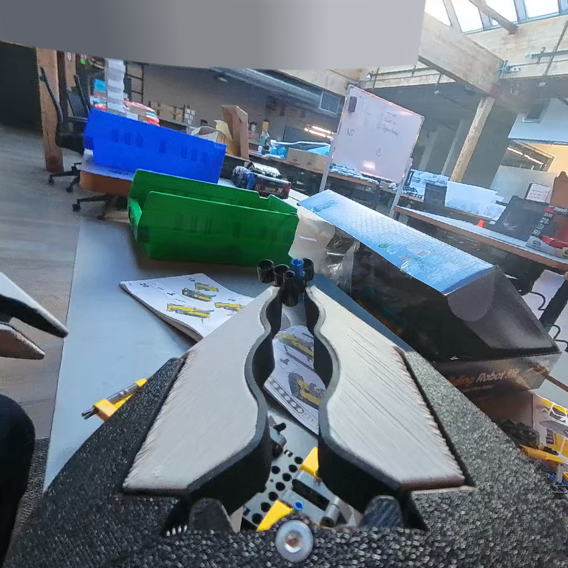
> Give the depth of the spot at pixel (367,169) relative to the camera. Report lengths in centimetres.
340 cm
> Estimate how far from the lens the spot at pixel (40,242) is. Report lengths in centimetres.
241 cm
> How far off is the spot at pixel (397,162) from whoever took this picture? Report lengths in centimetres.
347 cm
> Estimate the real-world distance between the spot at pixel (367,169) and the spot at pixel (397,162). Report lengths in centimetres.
33 cm
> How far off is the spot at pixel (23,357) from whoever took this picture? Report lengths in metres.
0.23 m
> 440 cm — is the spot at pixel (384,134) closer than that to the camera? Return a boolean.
true
